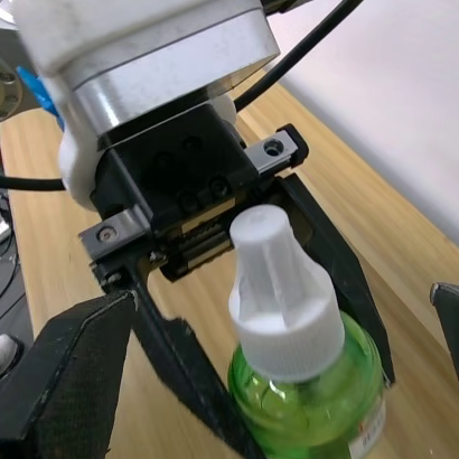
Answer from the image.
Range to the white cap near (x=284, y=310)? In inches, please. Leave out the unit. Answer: 4.3
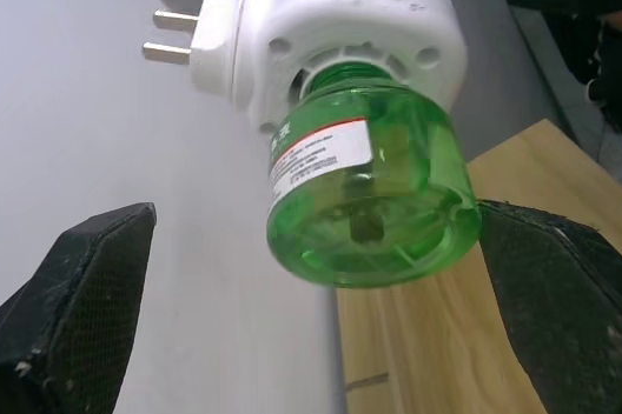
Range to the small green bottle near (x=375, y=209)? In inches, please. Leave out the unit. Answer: 3.5
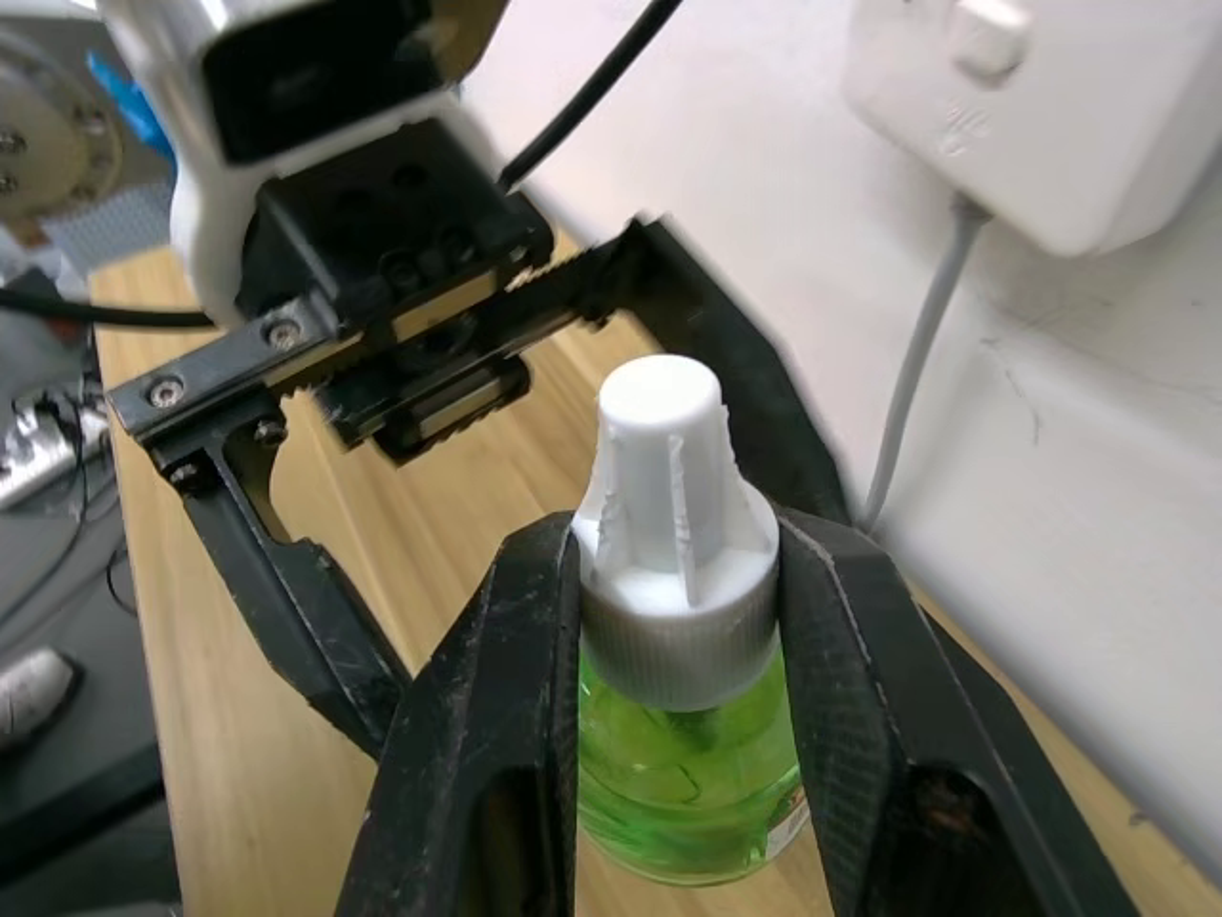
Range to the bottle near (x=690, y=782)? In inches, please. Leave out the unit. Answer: 4.0
